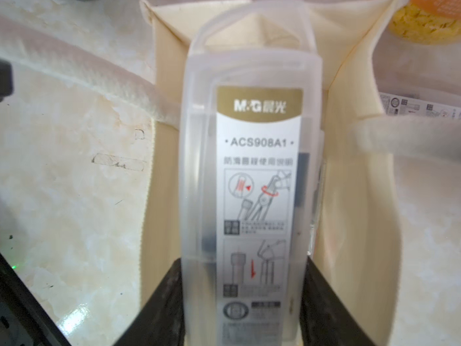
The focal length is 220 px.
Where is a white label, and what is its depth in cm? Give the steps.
Location: (256, 147)
Edges: (217, 231), (291, 231)
Apparent span = 291 - 217 = 74 px
Actual span ≈ 2.5 cm
Depth = focal length × actual span / apparent span = 220 × 2.5 / 74 = 7.4 cm
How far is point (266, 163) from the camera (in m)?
0.070
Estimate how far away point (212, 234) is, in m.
0.076
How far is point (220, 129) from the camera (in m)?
0.068
